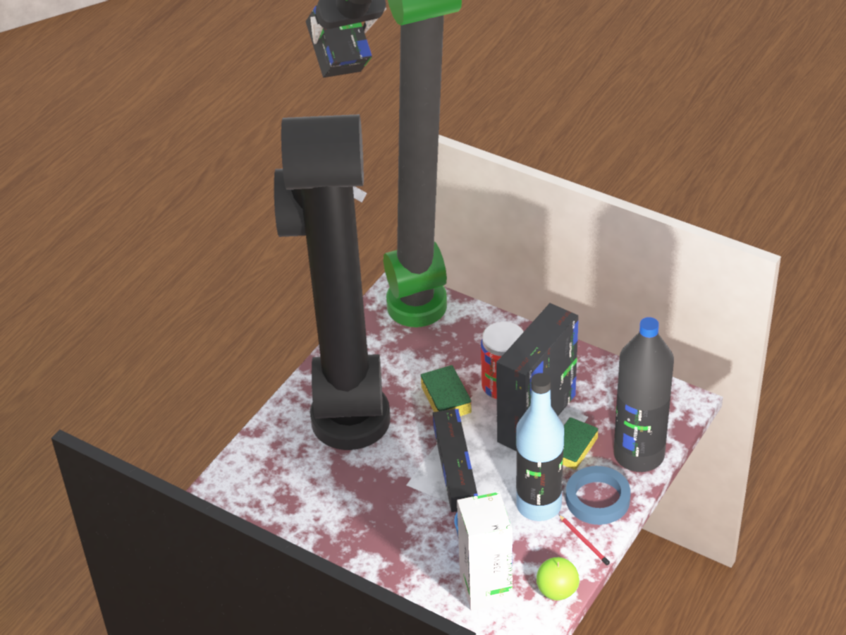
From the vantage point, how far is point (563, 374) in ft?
9.544

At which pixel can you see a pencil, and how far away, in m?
[585, 540], 2.759 m

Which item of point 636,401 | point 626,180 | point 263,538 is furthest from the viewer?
point 626,180

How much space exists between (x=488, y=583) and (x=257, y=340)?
61.64 inches

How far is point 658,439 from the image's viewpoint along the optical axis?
2.822 meters

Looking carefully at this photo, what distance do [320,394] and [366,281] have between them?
1.365 metres

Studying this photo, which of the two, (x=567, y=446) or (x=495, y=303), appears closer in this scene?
(x=567, y=446)

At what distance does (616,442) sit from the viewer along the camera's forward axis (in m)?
2.862

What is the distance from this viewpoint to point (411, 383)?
3.037m

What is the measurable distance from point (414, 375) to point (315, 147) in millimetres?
688

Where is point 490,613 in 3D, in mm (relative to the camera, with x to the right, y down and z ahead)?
(107, 468, 2674)

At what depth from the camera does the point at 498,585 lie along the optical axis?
8.689 feet

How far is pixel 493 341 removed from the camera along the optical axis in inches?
115.19

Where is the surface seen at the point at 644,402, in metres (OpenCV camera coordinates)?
(0.359, 0.138, 2.747)

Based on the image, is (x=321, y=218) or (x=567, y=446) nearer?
(x=321, y=218)

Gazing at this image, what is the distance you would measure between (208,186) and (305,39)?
0.696 m

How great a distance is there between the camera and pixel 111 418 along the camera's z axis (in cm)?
391.3

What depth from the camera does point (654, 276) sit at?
3.121m
